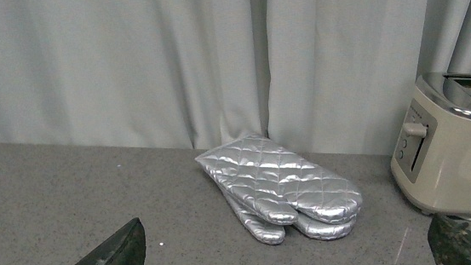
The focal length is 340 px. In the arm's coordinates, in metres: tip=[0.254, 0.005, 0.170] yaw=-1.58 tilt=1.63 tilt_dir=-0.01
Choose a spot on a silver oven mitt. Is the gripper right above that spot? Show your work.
Silver oven mitt: pixel (269, 181)
Spot straight below the gripper: below the image
Gap right in the image: about 0.025 m
Gap up in the image: about 0.393 m
Image right, in the arm's axes = (cos(yaw), sin(yaw)) = (cos(-1.58), sin(-1.58)) = (-0.009, -1.000)
Image up, in the arm's axes = (-sin(yaw), cos(yaw)) = (1.000, -0.009)
Move = gap right * image right + gap up * image up = 0.025 * (-0.009, -1.000) + 0.393 * (1.000, -0.009) = (0.393, -0.029) m
New position = tip + move = (0.254, 0.005) + (0.393, -0.029) = (0.647, -0.024) m
Length of the move = sqrt(0.393^2 + (-0.029)^2) = 0.394 m
Lined up (within 0.02 m)? 0.394 >= 0.02, so no
